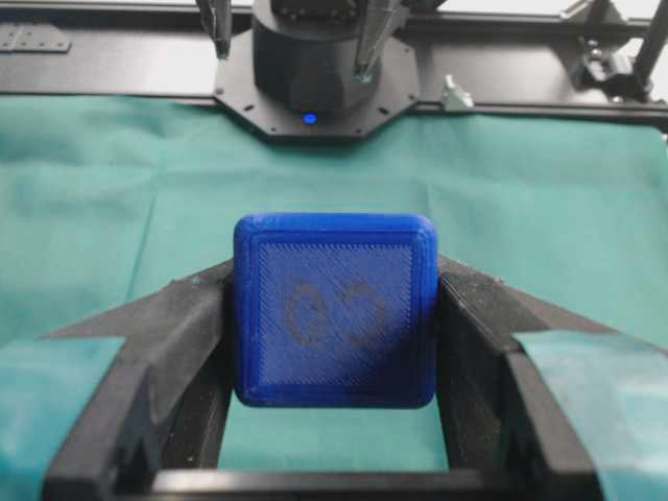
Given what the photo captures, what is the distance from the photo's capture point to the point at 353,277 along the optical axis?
0.137 m

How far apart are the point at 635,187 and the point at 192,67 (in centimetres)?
44.9

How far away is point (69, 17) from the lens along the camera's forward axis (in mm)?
749

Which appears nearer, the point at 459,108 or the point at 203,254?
the point at 203,254

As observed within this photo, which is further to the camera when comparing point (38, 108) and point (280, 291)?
point (38, 108)

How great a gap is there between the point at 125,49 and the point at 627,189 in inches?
20.71

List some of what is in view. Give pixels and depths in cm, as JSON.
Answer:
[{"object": "block", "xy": [335, 311], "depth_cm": 13.8}]

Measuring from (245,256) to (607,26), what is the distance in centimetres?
74.1

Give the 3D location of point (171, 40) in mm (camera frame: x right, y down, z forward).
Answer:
(-166, -227, 729)

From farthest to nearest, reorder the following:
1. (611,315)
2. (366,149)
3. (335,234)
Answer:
(366,149)
(611,315)
(335,234)

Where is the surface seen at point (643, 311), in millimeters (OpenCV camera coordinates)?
(244, 50, 504)

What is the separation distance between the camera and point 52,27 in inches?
29.08

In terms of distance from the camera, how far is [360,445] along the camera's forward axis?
1.404 ft

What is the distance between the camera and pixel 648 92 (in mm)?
683

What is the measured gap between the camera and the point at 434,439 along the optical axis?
1.415ft

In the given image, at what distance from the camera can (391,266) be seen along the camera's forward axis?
13.7 cm

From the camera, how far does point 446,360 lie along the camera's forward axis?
0.142 m

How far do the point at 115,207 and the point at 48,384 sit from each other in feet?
1.610
